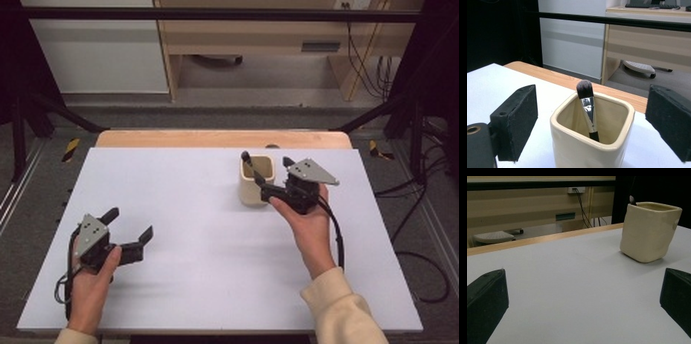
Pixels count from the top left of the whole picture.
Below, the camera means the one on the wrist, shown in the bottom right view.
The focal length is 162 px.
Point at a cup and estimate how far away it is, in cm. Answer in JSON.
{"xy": [649, 231], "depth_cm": 29.6}
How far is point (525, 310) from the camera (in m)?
0.221
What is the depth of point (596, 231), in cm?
54.8
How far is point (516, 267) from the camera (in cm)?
31.5
